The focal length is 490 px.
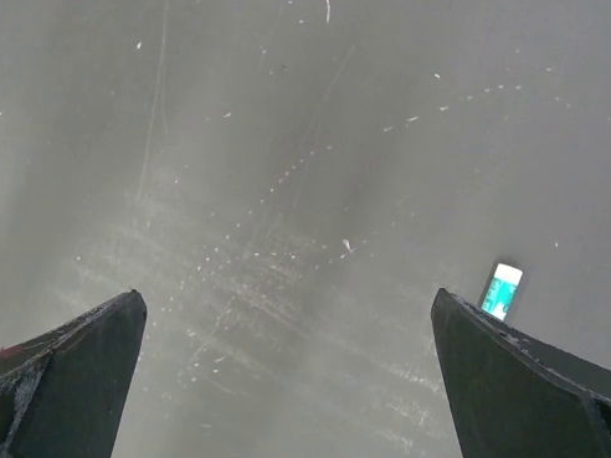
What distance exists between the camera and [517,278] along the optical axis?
1.274 ft

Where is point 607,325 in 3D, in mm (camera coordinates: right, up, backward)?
(245, -78, -391)

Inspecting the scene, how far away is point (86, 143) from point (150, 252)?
0.125 m

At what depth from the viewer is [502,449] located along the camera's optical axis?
10.1cm

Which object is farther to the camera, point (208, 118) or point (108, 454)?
point (208, 118)

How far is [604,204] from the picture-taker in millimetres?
396

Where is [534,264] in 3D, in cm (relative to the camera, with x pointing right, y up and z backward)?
(18.9, -3.0, -40.1)

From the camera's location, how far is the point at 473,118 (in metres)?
0.414

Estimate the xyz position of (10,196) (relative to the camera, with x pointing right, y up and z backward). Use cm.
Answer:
(-29.2, 3.2, -47.4)

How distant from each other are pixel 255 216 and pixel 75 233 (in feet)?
0.585

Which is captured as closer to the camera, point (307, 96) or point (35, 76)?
point (307, 96)

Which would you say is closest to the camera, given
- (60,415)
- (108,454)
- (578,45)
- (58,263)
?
(60,415)

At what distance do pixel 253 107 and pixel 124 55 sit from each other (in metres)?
0.139

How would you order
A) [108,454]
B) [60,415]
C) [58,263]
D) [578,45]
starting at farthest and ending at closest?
1. [58,263]
2. [578,45]
3. [108,454]
4. [60,415]

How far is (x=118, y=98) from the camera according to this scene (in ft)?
1.516

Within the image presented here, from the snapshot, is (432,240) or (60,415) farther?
(432,240)

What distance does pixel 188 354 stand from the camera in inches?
17.39

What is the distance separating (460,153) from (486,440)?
1.107 ft

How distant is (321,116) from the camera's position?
1.421 ft

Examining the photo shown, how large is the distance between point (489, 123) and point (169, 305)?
0.325 meters

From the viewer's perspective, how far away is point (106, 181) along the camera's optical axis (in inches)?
18.12

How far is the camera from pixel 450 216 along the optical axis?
41.3 cm

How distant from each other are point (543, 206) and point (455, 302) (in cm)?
31.3
